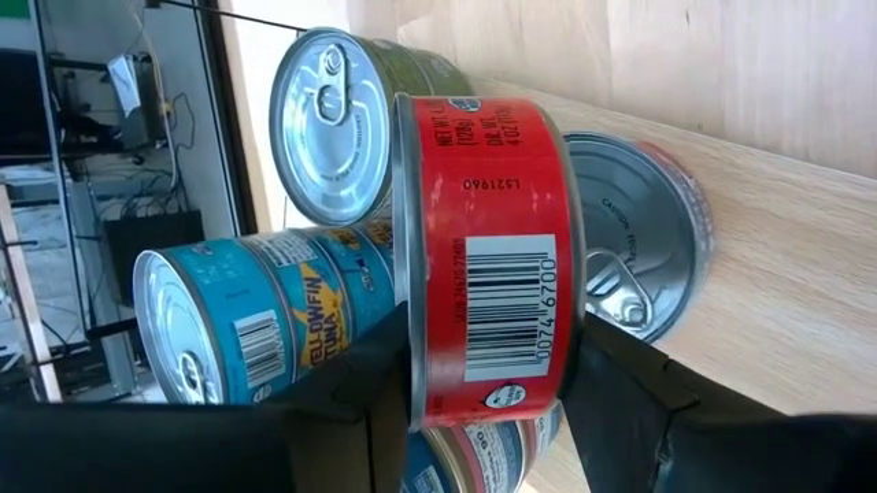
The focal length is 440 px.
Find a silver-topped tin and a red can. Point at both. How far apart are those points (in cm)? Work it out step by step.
Silver-topped tin: pixel (644, 203), depth ≈ 14.7 cm
Red can: pixel (488, 225), depth ≈ 8.1 cm
Gap across the image ≈ 6.0 cm
Depth gap = 14.7 − 8.1 = 6.6 cm
Straight-line distance = √(gap across the image² + depth gap²) = √(6.0² + 6.6²) = 8.9 cm
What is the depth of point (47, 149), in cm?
296.5
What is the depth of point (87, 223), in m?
2.819
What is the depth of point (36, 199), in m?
2.780
